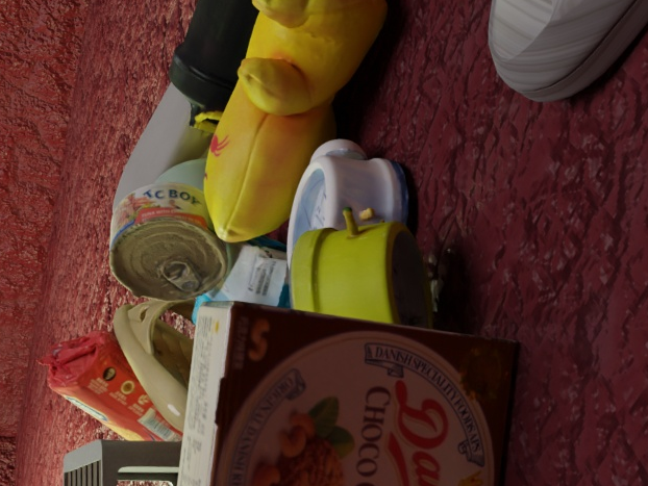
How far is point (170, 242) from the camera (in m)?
0.68
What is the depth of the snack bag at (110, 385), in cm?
92.7
